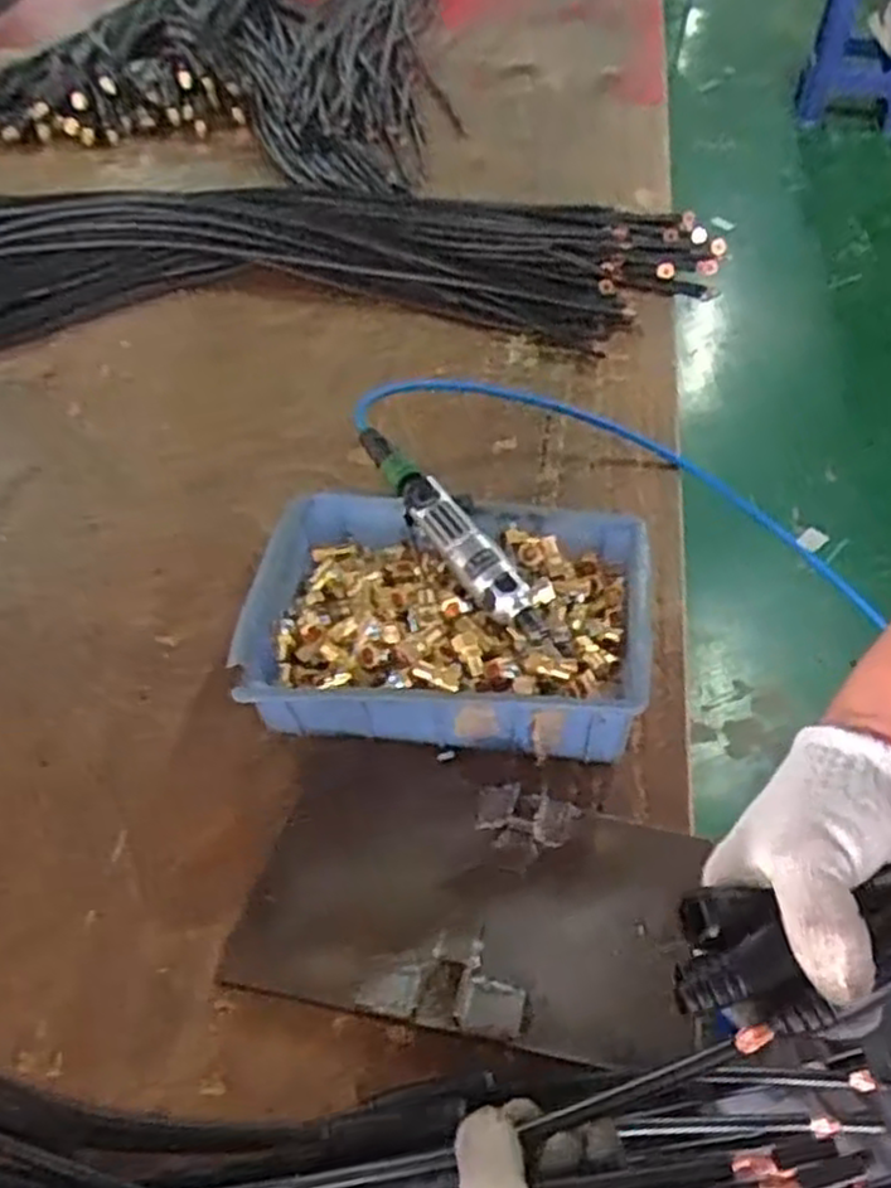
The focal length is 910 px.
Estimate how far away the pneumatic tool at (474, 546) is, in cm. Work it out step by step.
Opposite edges: (362, 446), (570, 638)
Actual size across the view ≈ 22.2 cm
Apparent size = √((570 − 362)² + (638 − 446)²) = 283 px
Distance = focal length × actual size ÷ apparent size = 910 × 22.2 ÷ 283 = 71.4 cm
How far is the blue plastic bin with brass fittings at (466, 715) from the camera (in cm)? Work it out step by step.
Opposite edges: (240, 608), (652, 649)
Actual size across the view ≈ 33.0 cm
Apparent size = √((652 − 240)² + (649 − 608)²) = 414 px
Distance = focal length × actual size ÷ apparent size = 910 × 33.0 ÷ 414 = 72.5 cm
